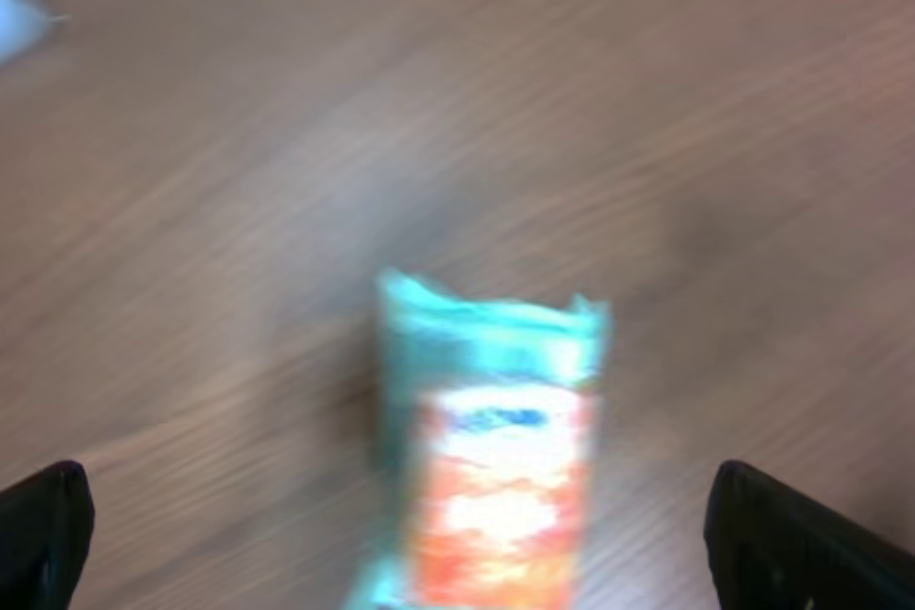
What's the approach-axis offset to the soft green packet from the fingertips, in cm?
11.3cm
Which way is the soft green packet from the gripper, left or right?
Right
